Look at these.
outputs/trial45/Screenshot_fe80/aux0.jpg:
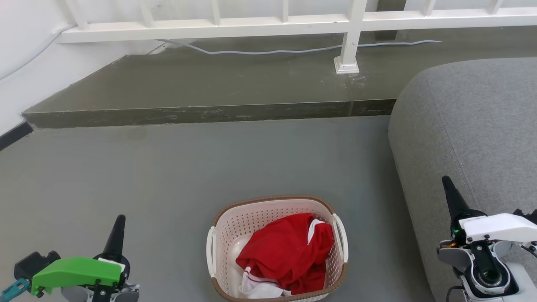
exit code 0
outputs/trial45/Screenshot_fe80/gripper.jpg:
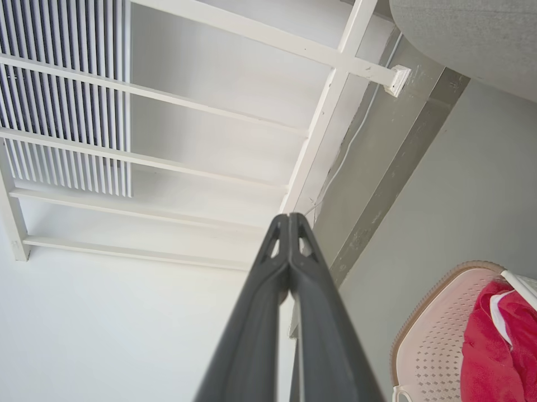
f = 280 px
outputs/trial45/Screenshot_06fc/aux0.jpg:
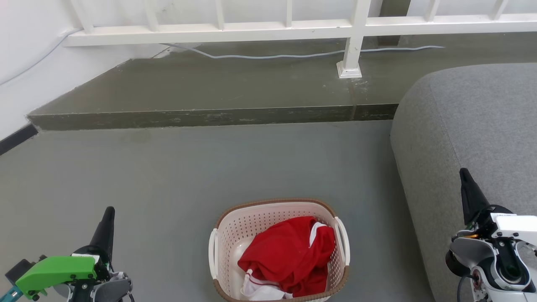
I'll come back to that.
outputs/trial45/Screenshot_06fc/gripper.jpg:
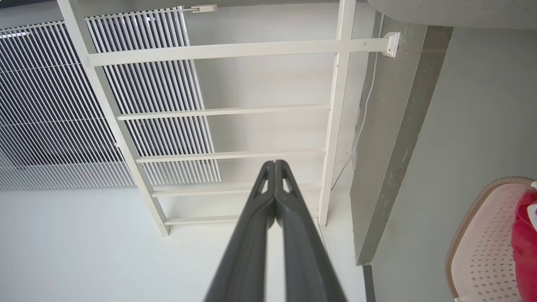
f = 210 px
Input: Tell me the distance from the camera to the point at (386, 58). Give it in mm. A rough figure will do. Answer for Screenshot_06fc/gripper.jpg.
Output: Somewhere near 702 millimetres.
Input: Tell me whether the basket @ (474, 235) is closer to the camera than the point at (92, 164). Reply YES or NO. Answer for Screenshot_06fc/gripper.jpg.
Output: YES
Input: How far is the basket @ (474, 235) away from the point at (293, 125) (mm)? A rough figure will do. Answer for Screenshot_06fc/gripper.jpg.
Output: They're about 780 millimetres apart.
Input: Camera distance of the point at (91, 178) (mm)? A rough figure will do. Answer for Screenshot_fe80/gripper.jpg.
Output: 875 millimetres from the camera.
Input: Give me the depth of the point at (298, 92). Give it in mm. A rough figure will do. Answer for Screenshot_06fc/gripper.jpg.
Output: Depth: 952 millimetres.
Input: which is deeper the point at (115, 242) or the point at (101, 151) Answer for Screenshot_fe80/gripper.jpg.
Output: I'd go with the point at (115, 242).
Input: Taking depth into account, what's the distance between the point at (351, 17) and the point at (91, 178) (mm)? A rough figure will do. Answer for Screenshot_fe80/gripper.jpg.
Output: Close to 866 millimetres.
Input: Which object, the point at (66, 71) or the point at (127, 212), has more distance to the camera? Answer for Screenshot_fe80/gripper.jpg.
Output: The point at (127, 212) is the farther one.
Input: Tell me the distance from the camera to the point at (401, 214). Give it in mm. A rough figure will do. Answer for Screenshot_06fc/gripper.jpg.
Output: I'd estimate 779 millimetres.
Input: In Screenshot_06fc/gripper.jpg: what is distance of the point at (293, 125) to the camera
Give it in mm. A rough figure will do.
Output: Around 1039 millimetres.
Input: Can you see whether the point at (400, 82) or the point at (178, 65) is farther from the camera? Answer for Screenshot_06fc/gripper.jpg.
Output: The point at (178, 65), it's more distant.
